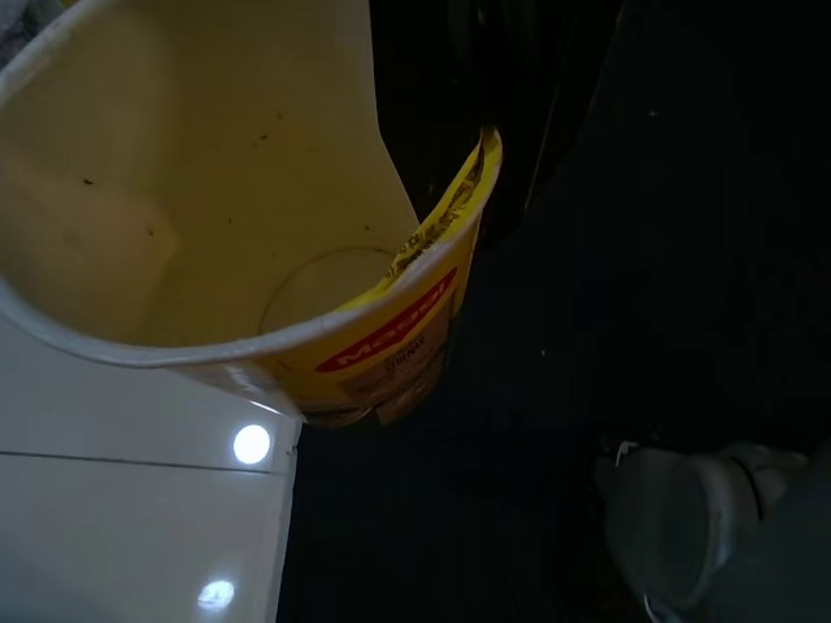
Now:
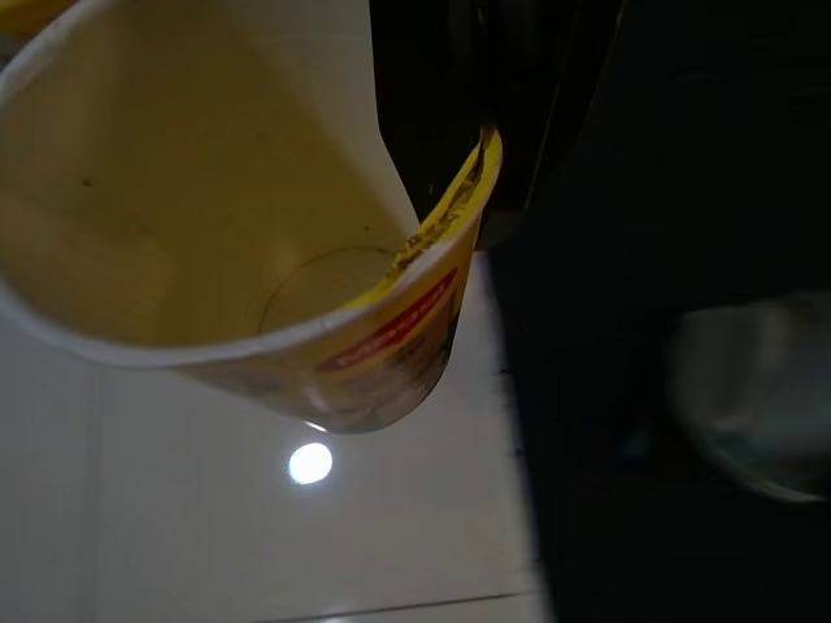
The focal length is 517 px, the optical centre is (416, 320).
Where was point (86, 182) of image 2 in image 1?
on the gripper
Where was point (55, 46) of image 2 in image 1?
on the gripper
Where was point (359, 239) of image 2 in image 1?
moved
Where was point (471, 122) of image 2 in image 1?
on the gripper
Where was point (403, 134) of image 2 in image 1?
on the gripper
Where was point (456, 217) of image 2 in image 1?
on the gripper
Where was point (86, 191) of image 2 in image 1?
on the gripper
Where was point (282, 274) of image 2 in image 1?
moved
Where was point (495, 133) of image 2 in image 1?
on the gripper
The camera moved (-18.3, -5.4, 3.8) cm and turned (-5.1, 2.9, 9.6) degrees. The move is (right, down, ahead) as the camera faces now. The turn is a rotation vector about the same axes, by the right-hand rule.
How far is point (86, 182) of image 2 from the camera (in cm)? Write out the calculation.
Same point in image 1: it moves with the camera, so can't triangulate
Depth ≈ 7.8 cm
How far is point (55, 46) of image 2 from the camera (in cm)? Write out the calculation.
Same point in image 1: it moves with the camera, so can't triangulate
Depth ≈ 6.8 cm
